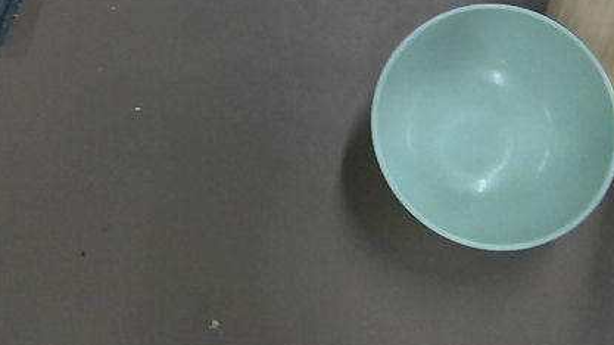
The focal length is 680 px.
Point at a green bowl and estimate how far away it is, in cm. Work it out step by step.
Position in the image: (496, 114)
Edge pixels: (496, 5), (496, 249)
Apparent size = 249 − 5 = 244 px
Real size ≈ 13.4 cm
Distance from the camera = focal length × real size ÷ apparent size = 680 × 13.4 ÷ 244 = 37.3 cm
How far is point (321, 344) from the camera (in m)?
0.400
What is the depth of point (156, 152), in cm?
41.8
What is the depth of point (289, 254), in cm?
40.8
